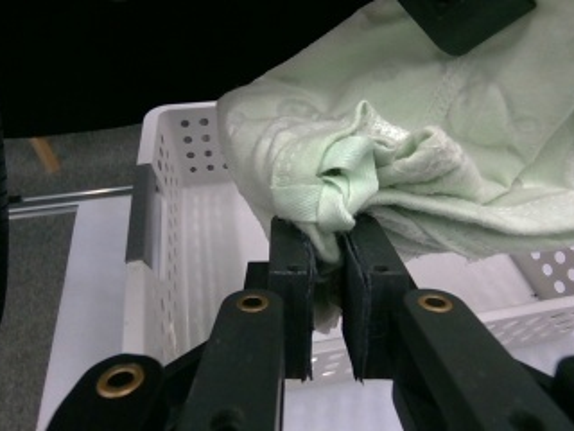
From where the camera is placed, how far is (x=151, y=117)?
0.290m

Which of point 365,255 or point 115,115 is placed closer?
point 365,255

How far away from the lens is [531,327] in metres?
0.228

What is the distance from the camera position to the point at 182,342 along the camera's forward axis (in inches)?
10.15

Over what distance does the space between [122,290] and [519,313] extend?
25.6 cm

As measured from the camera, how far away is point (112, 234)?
12.67 inches

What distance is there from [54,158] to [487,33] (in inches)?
58.79

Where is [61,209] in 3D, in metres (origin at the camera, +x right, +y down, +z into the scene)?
(-0.700, -0.020, 1.208)

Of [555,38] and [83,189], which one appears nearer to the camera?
[555,38]

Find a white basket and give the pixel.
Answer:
[178,223]

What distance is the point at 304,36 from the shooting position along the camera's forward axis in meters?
0.983

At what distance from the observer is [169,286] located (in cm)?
25.1

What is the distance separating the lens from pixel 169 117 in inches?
11.86

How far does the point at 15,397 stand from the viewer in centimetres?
84.9

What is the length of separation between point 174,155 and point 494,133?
0.898ft

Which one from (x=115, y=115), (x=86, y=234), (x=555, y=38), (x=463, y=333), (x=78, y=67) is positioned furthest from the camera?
(x=115, y=115)

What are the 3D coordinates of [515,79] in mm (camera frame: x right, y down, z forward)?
(53, -32, 90)
